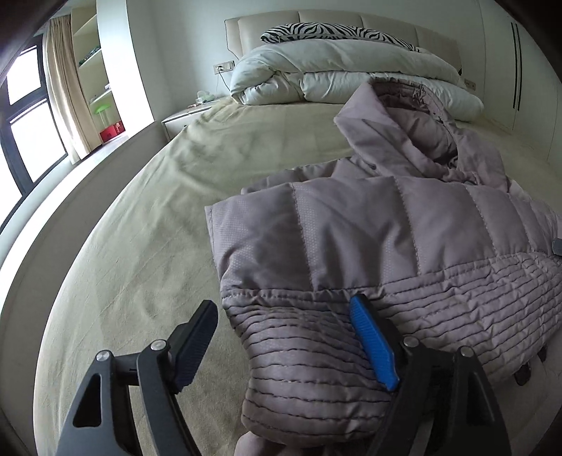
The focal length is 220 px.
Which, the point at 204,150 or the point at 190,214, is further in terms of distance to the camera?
the point at 204,150

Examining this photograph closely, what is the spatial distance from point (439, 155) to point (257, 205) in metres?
0.26

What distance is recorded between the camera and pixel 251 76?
0.54 meters

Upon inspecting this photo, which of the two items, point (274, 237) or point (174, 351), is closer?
point (174, 351)

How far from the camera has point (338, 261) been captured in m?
0.13

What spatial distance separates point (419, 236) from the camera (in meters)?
0.12

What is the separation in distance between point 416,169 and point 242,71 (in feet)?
2.13

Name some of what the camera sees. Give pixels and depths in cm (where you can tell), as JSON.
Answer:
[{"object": "zebra pillow", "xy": [326, 33]}, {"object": "mauve quilted hooded jacket", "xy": [386, 245], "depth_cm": 13.0}, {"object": "bed", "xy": [147, 253], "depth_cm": 19.1}, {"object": "white duvet", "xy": [344, 73], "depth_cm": 50.1}, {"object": "nightstand", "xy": [183, 119], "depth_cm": 119.3}, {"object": "window", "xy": [31, 116]}]

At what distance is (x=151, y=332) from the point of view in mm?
132

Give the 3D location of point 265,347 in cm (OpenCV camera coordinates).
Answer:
(-0.7, 5.1, 9.7)

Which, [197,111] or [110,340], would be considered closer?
[110,340]

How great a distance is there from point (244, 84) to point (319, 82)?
24.1cm

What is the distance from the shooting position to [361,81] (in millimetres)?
498

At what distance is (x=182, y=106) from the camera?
1.43 m

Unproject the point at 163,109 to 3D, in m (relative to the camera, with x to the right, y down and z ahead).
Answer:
(-0.907, -1.031, 1.259)

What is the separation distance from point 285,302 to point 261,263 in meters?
0.03

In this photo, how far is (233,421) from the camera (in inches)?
3.53

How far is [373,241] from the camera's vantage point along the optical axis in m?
0.13
